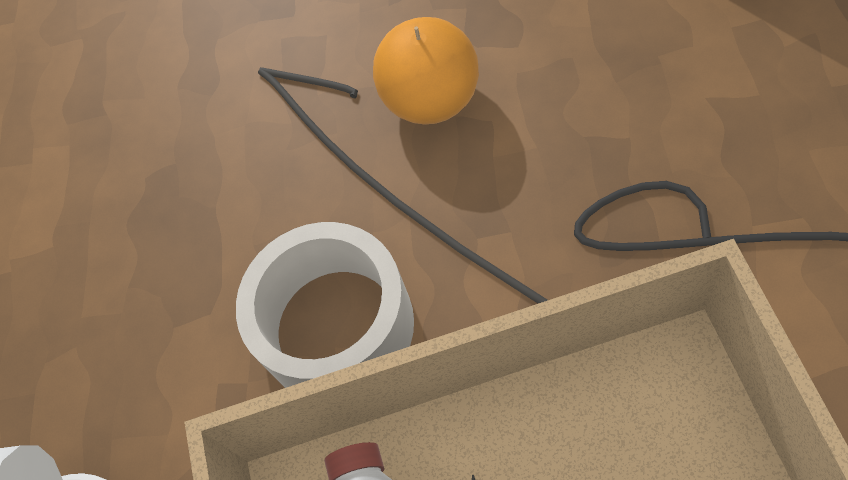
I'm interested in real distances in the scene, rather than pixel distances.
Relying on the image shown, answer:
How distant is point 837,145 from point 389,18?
32.7 centimetres

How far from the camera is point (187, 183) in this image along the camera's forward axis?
0.591 metres

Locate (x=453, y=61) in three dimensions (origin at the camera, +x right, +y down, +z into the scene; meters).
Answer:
(0.019, -0.115, 0.534)

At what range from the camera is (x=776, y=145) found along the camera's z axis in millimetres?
538

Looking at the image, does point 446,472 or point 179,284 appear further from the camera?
point 179,284

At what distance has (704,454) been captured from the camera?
0.455 metres

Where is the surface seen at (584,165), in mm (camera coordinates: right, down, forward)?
(106, -49, 552)

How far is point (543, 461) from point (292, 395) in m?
0.146

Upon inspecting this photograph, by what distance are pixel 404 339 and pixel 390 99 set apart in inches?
6.35

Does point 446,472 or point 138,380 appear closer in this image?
point 446,472

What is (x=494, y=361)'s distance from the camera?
0.464 m

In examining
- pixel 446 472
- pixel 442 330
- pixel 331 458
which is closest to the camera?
pixel 331 458

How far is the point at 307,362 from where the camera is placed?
464mm

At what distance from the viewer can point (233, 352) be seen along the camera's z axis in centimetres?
52.6

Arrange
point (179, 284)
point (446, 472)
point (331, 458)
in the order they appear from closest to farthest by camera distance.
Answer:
point (331, 458)
point (446, 472)
point (179, 284)

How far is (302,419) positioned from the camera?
1.492 feet

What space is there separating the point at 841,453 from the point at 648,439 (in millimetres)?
108

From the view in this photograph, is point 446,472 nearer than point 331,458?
No

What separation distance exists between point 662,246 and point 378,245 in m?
0.175

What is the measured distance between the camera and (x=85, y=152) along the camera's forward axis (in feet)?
2.026

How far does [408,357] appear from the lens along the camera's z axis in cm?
42.8

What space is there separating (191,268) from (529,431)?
0.817ft

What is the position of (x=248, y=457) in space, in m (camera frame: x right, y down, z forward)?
(-0.102, 0.126, 0.483)
